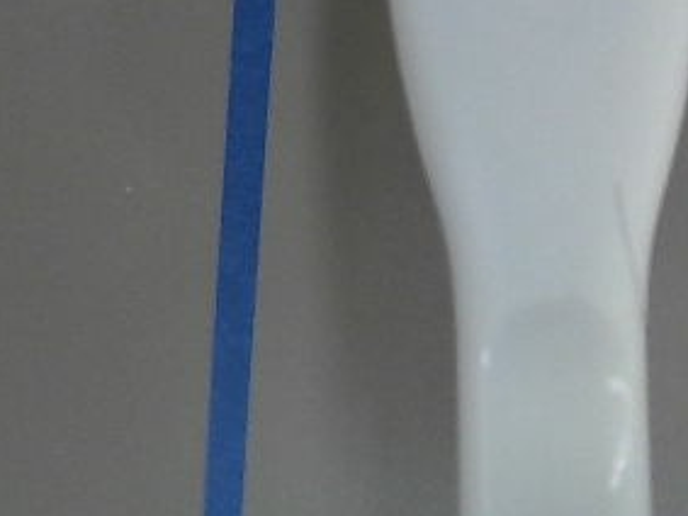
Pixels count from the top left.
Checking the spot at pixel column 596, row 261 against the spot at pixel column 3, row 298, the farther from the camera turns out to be the spot at pixel column 3, row 298.
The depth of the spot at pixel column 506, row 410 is five inches.
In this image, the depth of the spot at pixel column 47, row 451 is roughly twelve inches.
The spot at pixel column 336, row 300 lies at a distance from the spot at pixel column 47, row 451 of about three inches.
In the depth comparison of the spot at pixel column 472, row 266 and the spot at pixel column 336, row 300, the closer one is the spot at pixel column 472, row 266.
